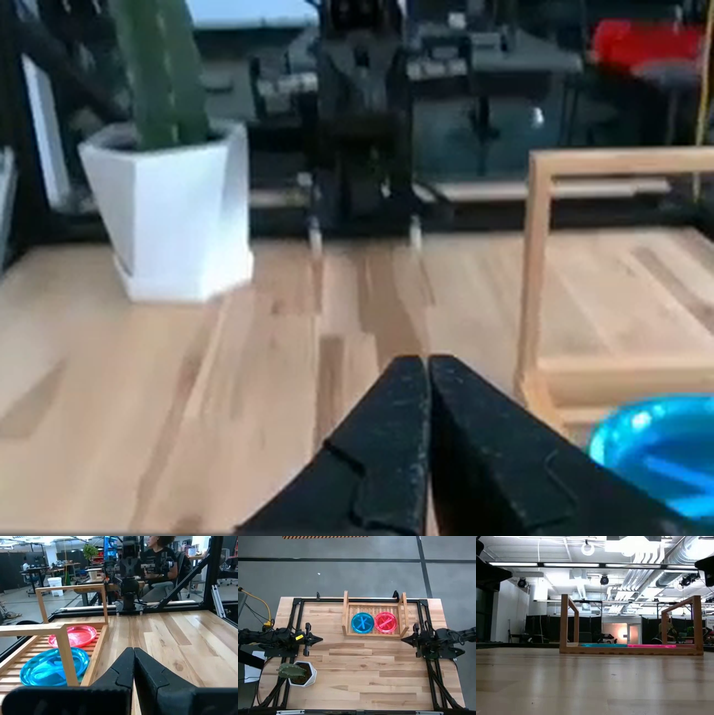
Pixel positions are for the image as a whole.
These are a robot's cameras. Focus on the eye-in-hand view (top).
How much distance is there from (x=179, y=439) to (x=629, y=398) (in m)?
0.296

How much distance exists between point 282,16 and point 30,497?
128.76 inches

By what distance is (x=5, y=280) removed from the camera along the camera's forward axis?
2.263 feet

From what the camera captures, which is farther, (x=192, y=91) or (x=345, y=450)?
(x=192, y=91)

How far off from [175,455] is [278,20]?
3.231 m

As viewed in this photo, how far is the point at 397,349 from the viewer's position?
554 millimetres

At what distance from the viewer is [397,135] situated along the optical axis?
0.742 metres

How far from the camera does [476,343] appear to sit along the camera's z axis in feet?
1.845

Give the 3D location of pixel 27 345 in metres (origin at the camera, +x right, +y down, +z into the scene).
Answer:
(-0.262, 0.061, 0.571)

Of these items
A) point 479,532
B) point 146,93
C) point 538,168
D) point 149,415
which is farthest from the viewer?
point 146,93

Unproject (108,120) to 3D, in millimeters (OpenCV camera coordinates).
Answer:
(-255, -152, 739)

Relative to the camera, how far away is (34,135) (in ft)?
2.436

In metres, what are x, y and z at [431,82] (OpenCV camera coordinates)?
(0.063, -0.159, 0.614)

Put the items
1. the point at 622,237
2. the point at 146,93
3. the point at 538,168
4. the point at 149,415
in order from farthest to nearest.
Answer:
1. the point at 622,237
2. the point at 146,93
3. the point at 149,415
4. the point at 538,168

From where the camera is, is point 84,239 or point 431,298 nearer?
point 431,298

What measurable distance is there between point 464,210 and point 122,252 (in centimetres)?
37.7

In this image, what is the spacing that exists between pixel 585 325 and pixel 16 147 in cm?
58.0

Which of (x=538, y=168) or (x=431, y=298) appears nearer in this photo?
(x=538, y=168)

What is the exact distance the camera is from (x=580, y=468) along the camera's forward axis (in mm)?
69

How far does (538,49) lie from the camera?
1.118 m

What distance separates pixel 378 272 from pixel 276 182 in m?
0.384

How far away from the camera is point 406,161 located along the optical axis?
768 mm

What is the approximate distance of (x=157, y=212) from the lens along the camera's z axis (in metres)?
0.596
